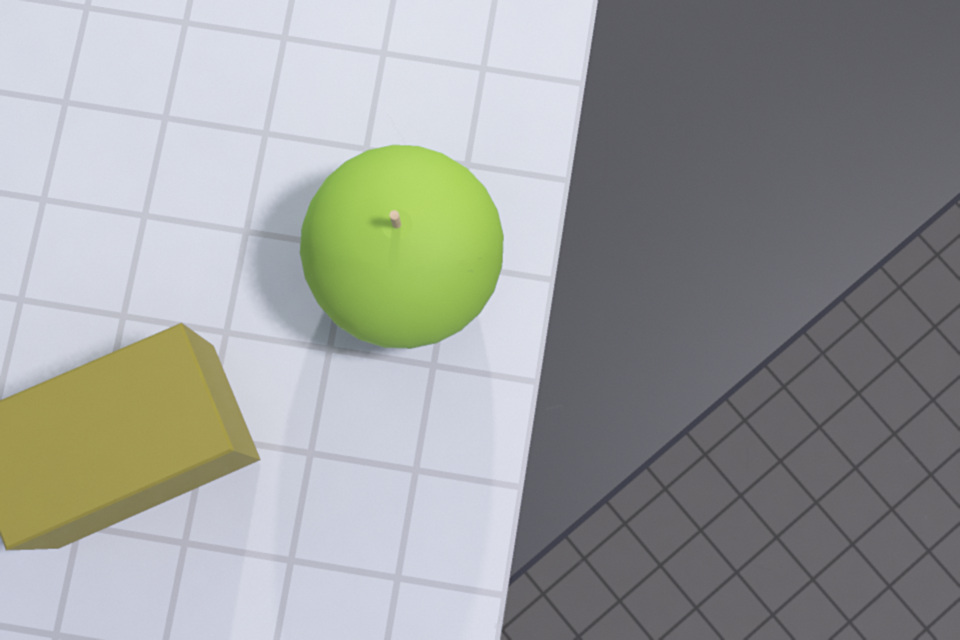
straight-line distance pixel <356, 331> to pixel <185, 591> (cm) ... 10
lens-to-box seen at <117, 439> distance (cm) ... 34
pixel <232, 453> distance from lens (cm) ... 35
